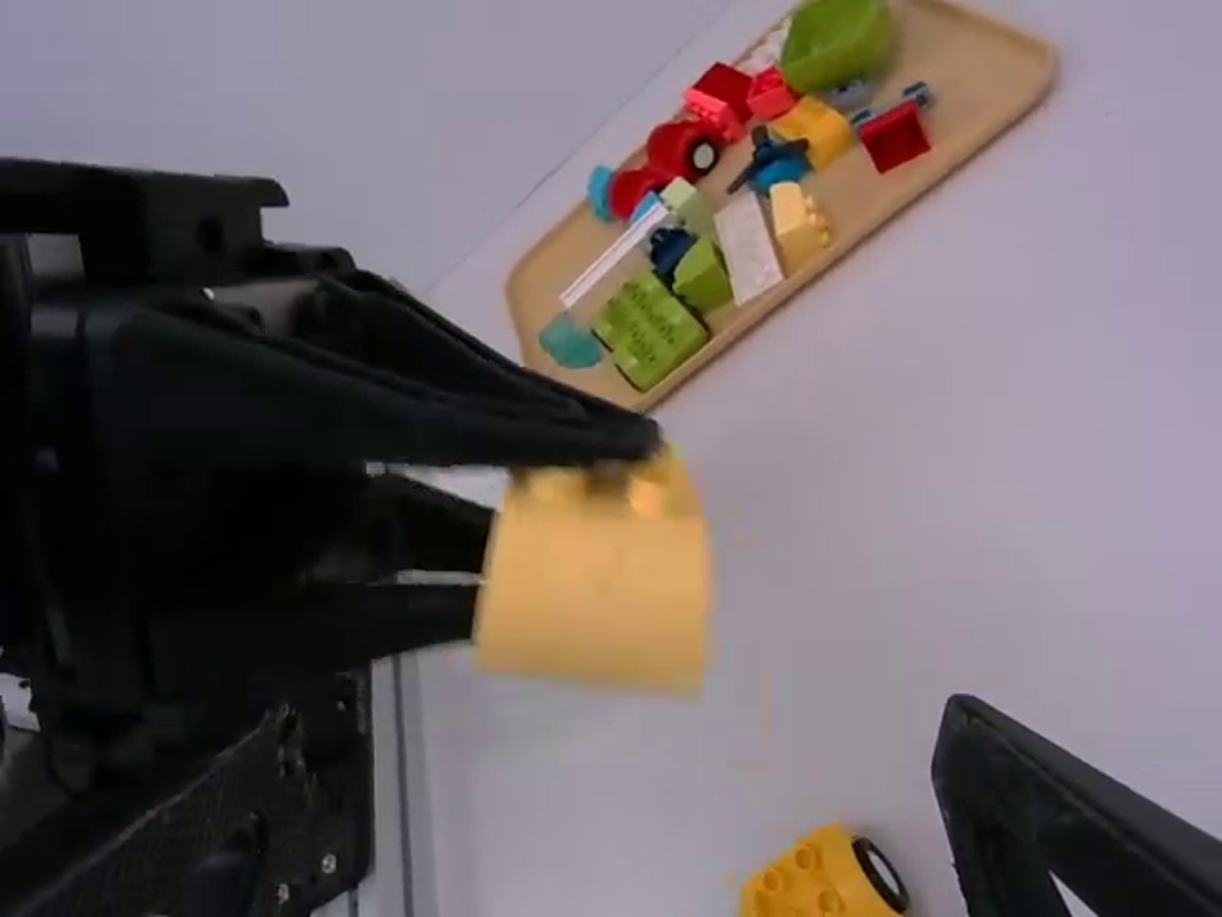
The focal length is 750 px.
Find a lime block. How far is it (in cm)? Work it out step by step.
Location: (648, 329)
Edge pixels: (613, 362), (678, 300)
Size in pixels = sqrt((678 - 613)^2 + (362 - 300)^2) = 90 px
Real size ≈ 5.8 cm
Distance from the camera = focal length * real size / size in pixels = 750 * 5.8 / 90 = 48.3 cm
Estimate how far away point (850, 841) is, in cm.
27.3
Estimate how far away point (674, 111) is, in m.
0.662
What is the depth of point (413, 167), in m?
0.738
